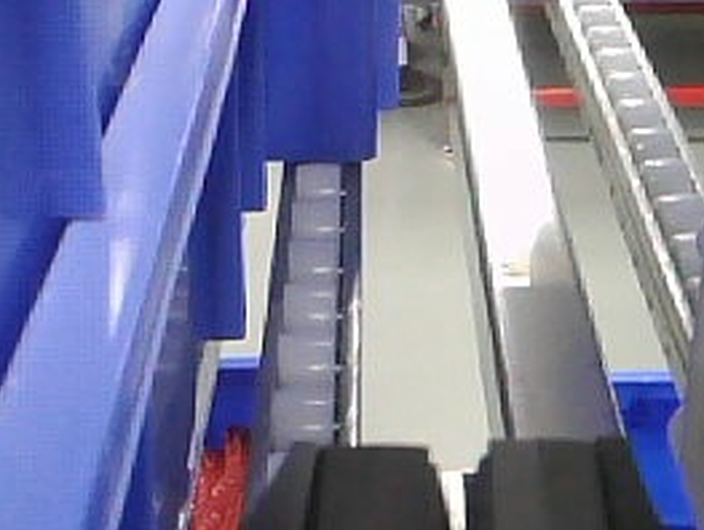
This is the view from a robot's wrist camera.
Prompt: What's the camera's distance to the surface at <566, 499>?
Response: 0.104 m

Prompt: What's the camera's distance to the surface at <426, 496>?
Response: 0.109 m

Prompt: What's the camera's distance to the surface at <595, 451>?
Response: 0.111 m

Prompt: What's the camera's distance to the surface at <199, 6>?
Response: 0.383 m

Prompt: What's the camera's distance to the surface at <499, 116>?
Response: 0.641 m

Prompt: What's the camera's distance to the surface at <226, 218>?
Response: 0.517 m

